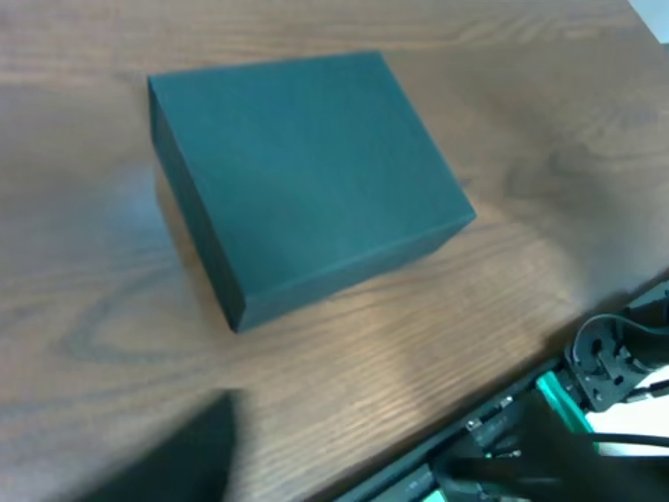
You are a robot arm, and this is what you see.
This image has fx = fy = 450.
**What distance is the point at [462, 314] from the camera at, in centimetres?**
42.5 centimetres

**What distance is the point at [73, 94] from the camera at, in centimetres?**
39.5 centimetres

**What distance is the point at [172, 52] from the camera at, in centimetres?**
44.3 centimetres

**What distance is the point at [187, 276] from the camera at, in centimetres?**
36.3 centimetres

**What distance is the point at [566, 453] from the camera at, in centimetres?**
7.0 centimetres

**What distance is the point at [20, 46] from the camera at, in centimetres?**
39.9 centimetres

